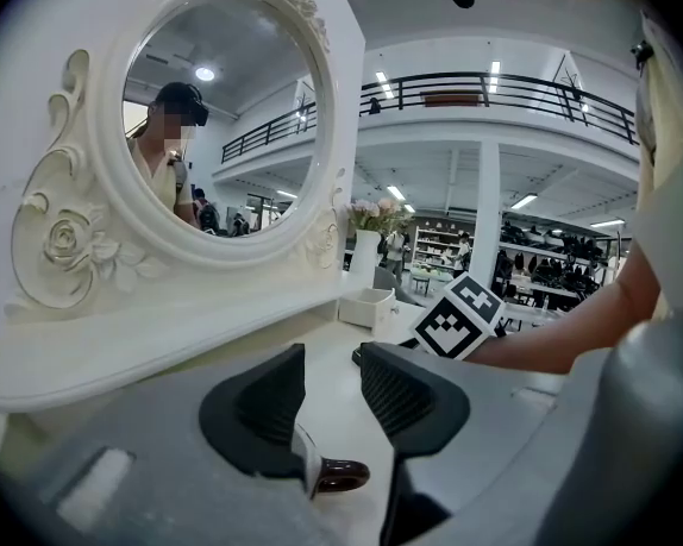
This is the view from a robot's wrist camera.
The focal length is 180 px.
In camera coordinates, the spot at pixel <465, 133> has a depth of 158 centimeters.
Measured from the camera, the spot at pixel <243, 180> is 395 centimeters away.
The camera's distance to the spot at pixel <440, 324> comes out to 17 centimeters.
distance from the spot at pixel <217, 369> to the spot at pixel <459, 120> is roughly 285 centimeters
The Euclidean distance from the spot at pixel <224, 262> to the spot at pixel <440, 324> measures 31 centimeters.
